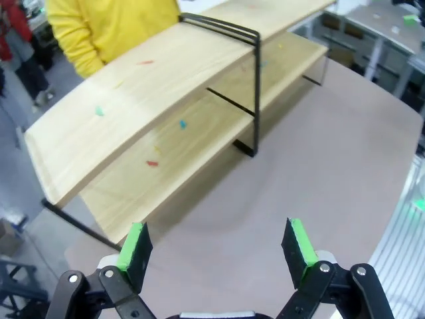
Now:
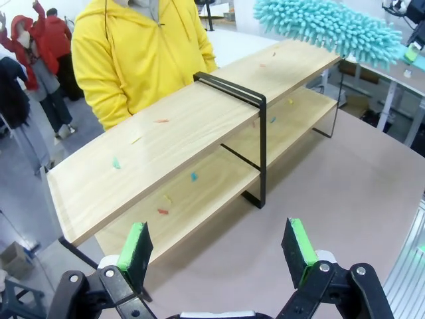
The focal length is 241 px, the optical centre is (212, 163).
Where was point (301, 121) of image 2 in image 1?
[292, 66]
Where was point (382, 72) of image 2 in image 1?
[368, 26]
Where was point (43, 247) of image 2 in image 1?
[31, 219]
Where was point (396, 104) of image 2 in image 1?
[382, 59]
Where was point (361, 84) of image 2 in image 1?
[345, 38]
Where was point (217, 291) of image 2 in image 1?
[214, 245]
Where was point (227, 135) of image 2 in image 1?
[221, 73]
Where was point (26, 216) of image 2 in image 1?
[10, 191]
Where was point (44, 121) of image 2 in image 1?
[20, 91]
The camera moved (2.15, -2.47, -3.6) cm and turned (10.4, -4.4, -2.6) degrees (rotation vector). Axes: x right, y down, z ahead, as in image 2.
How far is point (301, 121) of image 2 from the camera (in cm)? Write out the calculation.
Match in image 1: (292, 66)
Lens distortion: too large to triangulate
Estimated depth ~ 67.4 cm
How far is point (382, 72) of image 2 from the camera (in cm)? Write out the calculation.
Match in image 1: (368, 26)
Lens distortion: too large to triangulate
Estimated depth ~ 129.5 cm
